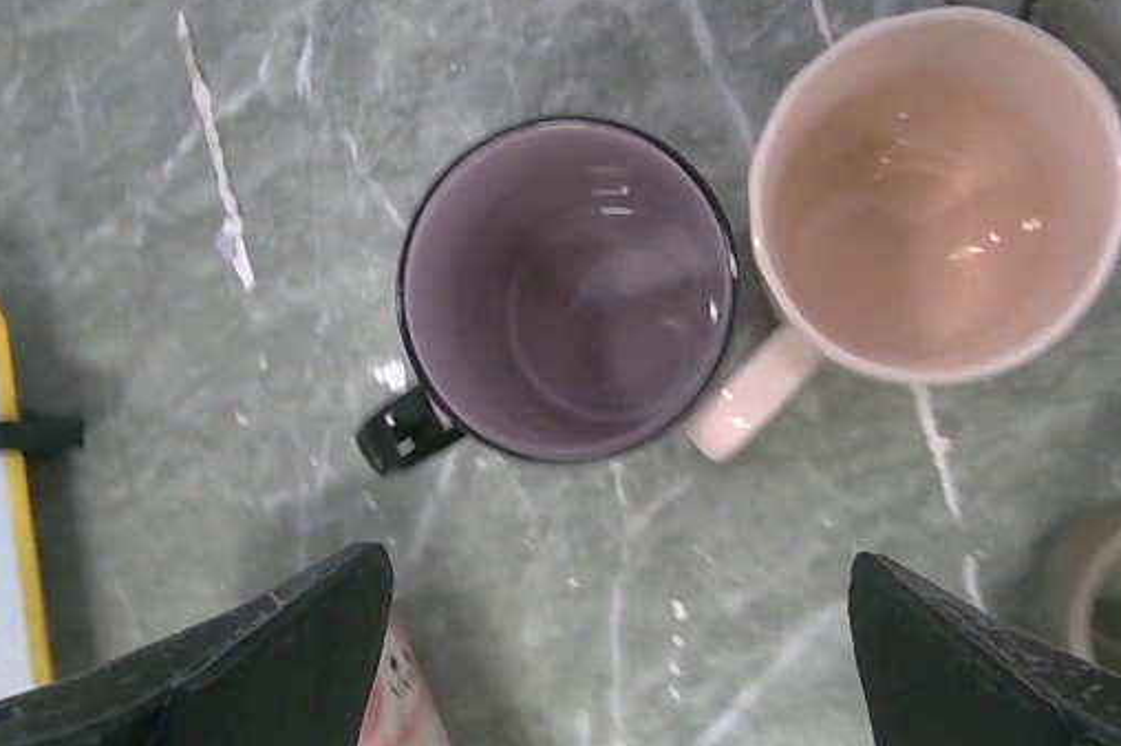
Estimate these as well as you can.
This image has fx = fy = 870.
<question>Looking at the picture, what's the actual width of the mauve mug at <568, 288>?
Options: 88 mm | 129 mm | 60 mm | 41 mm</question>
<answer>88 mm</answer>
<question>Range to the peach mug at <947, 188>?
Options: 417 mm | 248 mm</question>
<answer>248 mm</answer>
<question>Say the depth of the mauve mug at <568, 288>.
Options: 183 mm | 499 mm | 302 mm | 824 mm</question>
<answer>302 mm</answer>
